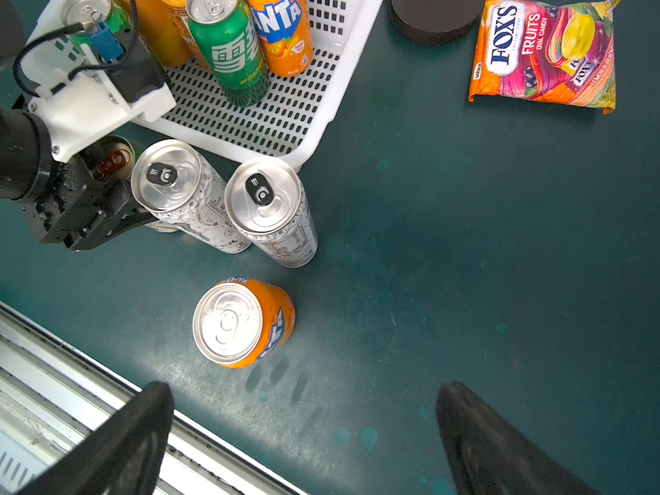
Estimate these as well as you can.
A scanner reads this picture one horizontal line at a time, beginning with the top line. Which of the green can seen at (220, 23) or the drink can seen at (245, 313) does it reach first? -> The green can.
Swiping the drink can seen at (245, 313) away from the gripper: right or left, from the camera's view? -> Left.
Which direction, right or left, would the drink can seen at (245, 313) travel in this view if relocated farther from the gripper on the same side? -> Left.
